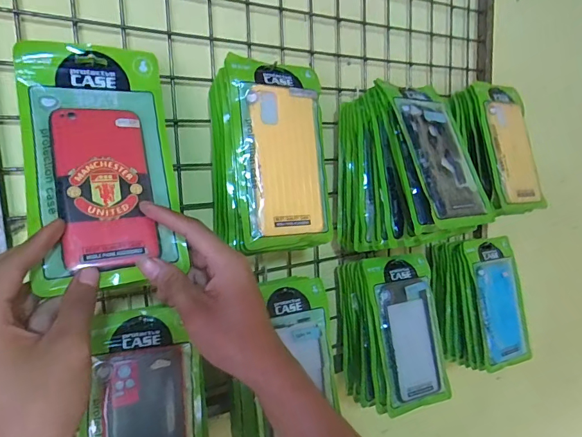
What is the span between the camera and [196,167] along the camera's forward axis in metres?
0.51

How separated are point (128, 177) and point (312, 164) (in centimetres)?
20.2

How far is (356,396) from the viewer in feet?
2.00

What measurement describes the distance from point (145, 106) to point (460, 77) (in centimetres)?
63.2

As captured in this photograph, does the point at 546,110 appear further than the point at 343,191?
Yes

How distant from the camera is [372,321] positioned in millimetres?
564

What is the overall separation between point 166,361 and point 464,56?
0.75 metres

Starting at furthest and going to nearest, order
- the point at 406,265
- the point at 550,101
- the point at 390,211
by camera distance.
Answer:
1. the point at 550,101
2. the point at 406,265
3. the point at 390,211

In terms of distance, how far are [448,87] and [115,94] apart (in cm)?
61.6

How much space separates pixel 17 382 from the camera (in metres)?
0.23

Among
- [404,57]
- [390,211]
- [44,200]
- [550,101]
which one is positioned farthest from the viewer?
[550,101]

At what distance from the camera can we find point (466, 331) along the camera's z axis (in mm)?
687

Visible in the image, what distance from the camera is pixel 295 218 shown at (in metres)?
0.43

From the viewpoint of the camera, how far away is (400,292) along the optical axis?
22.54 inches

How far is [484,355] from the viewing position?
0.66 m

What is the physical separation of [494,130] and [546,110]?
1.473 ft

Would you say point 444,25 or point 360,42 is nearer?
point 360,42

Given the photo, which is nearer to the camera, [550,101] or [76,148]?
[76,148]

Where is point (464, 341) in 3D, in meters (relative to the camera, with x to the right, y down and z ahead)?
(0.301, 0.213, 0.693)

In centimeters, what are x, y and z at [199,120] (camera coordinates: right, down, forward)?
(-11.5, -12.3, 50.2)

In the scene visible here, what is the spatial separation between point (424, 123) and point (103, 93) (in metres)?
0.37

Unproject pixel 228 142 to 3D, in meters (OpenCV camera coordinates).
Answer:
(-0.070, -0.084, 0.448)

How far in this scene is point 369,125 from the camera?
538 mm
